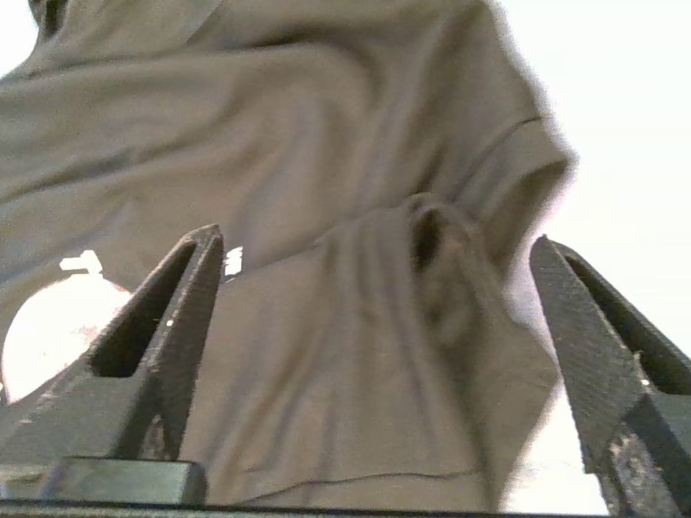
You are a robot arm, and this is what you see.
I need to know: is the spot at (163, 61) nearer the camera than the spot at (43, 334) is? Yes
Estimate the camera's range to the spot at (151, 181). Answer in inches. 8.8in
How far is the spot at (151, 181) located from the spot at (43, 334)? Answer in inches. 4.2in
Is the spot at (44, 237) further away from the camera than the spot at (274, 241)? Yes
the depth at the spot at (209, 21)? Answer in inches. 7.8in
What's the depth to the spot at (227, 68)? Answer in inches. 7.8in
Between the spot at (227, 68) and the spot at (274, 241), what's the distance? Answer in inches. 3.1in
